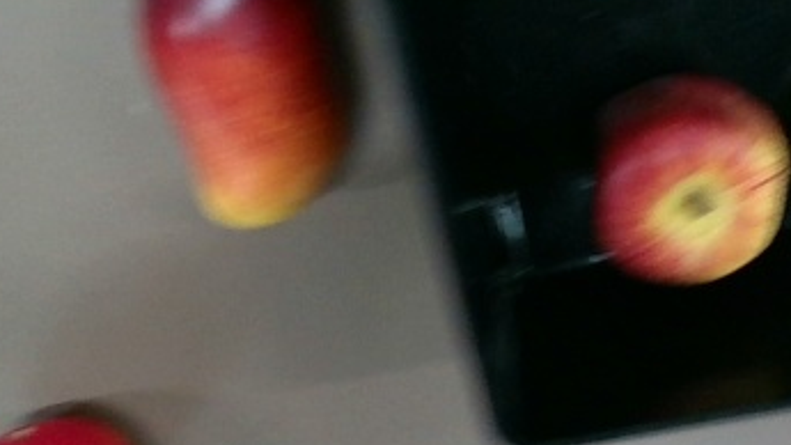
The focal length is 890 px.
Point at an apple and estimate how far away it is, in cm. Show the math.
Location: (695, 152)
Endpoints: (684, 282), (701, 76)
Apparent size = √((701 - 684)² + (282 - 76)²) = 207 px
Real size ≈ 7.3 cm
Depth = focal length × real size / apparent size = 890 × 7.3 / 207 = 31.4 cm
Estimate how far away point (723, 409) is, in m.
0.29
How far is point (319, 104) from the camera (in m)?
0.30
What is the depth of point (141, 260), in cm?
38.2
